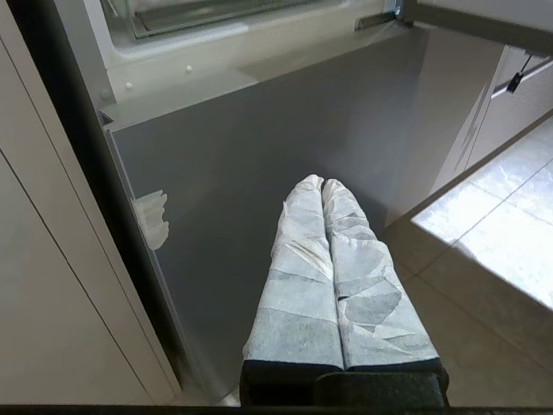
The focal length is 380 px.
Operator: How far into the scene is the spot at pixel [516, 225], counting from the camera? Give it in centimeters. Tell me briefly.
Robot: 141.1 centimeters or so.
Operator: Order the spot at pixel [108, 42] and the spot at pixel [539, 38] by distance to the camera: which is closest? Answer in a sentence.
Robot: That's the spot at pixel [108, 42].
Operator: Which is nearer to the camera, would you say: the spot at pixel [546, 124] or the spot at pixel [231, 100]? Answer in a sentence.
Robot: The spot at pixel [231, 100] is closest.
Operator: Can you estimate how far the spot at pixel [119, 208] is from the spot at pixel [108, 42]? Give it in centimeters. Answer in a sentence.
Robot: I'd say 21.3 centimeters.
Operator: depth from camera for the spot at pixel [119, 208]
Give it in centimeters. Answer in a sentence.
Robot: I'd estimate 53.0 centimeters.
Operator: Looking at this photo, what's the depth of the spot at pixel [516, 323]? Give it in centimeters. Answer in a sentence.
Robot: It's roughly 110.6 centimeters from the lens.
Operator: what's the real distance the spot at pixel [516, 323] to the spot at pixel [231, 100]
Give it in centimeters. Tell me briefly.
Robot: Estimated: 110.1 centimeters.
